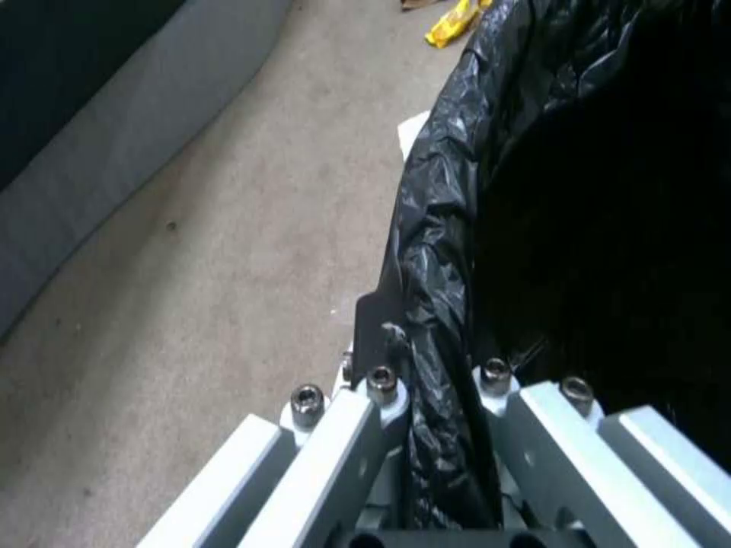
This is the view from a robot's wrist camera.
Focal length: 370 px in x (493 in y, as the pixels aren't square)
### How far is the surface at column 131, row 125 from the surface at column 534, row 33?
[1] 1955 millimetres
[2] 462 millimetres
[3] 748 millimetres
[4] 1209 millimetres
3

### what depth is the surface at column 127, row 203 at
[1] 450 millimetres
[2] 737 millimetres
2

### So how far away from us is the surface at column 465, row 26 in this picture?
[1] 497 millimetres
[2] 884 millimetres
2

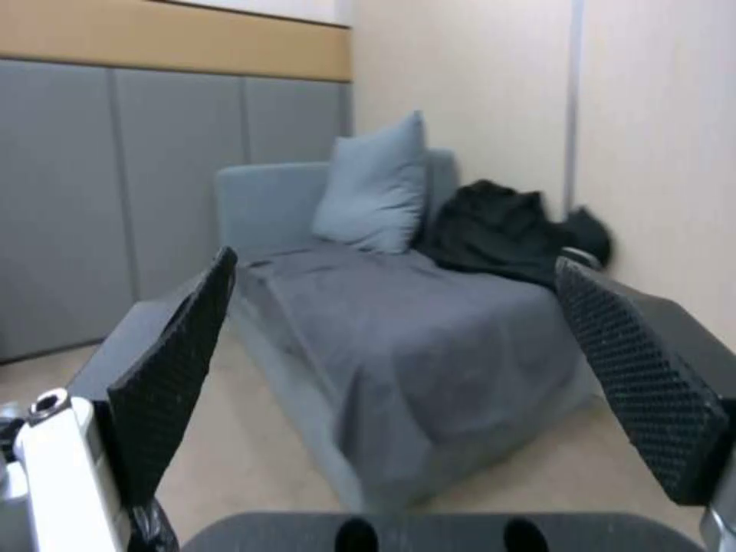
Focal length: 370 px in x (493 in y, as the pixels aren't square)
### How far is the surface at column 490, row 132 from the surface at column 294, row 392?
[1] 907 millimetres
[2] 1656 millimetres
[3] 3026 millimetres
1

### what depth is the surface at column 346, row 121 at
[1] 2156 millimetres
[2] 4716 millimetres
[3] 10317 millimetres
1

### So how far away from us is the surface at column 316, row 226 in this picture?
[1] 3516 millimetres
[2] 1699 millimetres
2

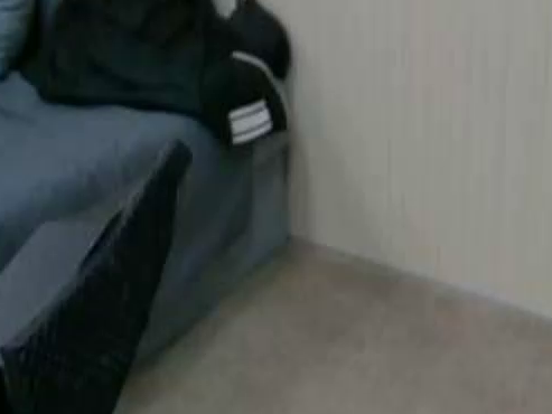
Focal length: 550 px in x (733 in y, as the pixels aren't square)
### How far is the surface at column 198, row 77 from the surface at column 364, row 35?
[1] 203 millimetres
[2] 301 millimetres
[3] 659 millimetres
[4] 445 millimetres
2

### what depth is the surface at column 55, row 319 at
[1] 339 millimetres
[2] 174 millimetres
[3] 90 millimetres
3

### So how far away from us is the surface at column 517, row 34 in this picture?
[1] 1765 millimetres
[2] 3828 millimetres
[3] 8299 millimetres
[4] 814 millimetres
4

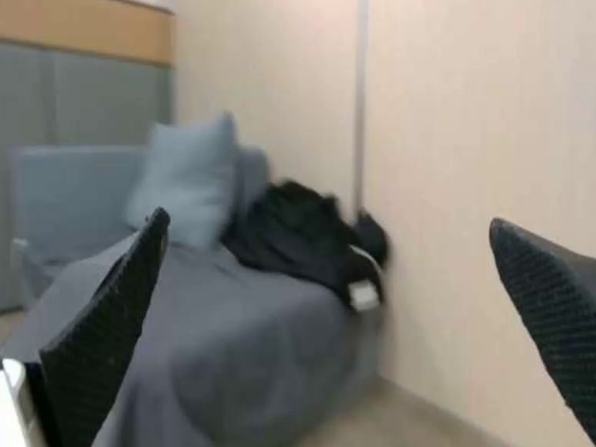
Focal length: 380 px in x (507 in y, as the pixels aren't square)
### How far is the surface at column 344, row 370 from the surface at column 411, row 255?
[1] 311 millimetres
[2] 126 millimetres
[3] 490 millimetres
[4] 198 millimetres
1

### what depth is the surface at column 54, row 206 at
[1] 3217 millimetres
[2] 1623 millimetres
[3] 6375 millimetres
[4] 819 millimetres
2

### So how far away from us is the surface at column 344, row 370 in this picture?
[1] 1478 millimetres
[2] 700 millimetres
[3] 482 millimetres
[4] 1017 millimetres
4

